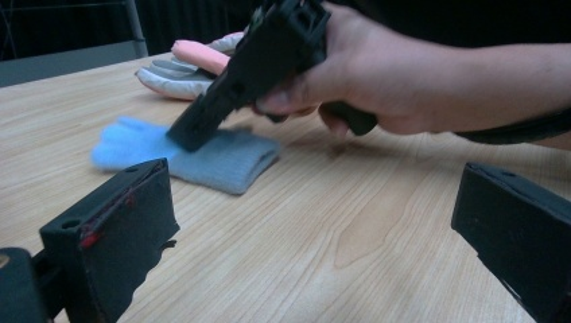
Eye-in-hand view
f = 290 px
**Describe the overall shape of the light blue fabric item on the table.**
It is long and narrow, roughly like a strip.

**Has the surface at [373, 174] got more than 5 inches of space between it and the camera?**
yes

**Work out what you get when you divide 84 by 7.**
Dividing 84 by 7 gives 12.

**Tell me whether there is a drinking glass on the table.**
No, there isn't.

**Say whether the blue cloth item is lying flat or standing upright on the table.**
Lying flat

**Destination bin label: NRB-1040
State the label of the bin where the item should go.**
The item should go in the bin labelled NRB-1040.

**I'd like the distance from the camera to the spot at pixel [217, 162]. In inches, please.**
around 8.4 inches

